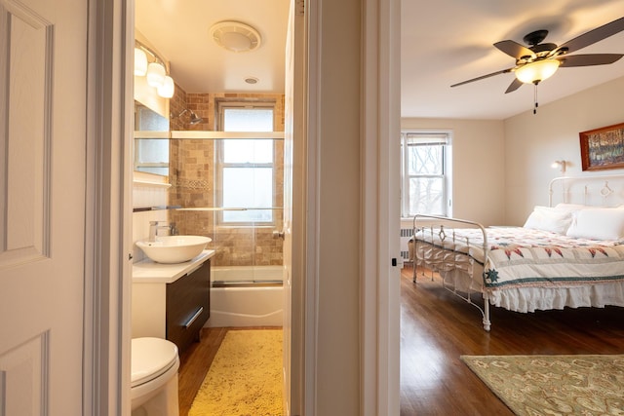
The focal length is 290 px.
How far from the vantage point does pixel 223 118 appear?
3.60m

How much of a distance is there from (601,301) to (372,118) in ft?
10.2

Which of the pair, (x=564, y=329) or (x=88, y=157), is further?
(x=564, y=329)

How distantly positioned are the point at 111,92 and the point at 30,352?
0.76 meters

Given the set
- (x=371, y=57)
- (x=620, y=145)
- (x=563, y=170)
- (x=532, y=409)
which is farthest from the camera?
(x=563, y=170)

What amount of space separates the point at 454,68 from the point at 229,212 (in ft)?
9.63

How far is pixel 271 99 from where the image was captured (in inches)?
139

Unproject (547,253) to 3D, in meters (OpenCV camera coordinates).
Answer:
(2.06, 0.40, 2.51)

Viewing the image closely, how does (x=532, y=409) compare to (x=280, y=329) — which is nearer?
(x=532, y=409)

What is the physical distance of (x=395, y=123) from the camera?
2.94 ft

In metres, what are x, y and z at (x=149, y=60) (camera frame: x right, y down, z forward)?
(-1.33, -1.21, 2.35)

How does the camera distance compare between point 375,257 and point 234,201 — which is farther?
point 234,201

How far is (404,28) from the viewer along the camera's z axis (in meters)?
2.41

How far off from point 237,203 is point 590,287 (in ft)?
11.2

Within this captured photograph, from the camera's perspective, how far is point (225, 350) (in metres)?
2.21

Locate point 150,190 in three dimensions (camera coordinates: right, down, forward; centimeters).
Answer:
(-135, -15, 240)

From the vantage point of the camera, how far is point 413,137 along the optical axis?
521cm

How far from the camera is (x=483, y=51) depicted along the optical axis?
280 centimetres

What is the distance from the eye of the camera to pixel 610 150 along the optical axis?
11.4 ft

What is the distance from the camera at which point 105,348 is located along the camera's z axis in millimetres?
911

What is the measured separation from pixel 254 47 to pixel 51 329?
2.34m

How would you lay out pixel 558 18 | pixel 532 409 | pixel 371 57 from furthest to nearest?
pixel 558 18, pixel 532 409, pixel 371 57

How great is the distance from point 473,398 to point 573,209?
328 cm
